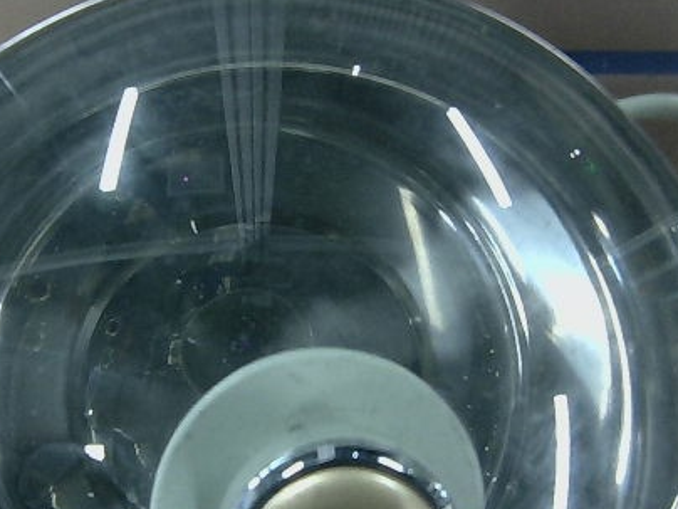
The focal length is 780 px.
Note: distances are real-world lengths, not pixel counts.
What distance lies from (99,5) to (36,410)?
0.115m

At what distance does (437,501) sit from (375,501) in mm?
12

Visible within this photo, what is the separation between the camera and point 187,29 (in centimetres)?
19.0

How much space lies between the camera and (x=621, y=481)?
0.708 feet

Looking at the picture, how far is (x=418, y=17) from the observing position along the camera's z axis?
19.4 cm

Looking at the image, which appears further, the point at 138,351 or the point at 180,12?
the point at 138,351

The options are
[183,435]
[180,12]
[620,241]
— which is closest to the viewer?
[183,435]

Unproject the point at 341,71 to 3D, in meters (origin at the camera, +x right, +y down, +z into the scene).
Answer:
(0.000, -0.047, 0.204)

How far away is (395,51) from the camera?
0.653 ft

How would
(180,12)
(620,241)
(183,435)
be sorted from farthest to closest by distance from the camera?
(620,241)
(180,12)
(183,435)

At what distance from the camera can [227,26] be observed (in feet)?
0.628

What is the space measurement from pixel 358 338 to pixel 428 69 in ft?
0.265

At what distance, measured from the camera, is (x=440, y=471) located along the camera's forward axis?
0.166 metres

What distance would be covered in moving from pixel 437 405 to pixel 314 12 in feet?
0.323

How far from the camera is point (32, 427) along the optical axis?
218 millimetres

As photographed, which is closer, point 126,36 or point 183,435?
point 183,435

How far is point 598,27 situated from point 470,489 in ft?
0.777

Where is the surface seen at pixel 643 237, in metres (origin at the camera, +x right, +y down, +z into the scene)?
(0.078, -0.004, 0.207)

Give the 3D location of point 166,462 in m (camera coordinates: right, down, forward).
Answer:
(-0.036, 0.044, 0.161)

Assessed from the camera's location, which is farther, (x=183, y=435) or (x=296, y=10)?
(x=296, y=10)

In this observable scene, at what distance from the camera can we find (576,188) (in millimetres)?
209

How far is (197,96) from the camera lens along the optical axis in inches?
7.91

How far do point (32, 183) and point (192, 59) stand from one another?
0.174 ft
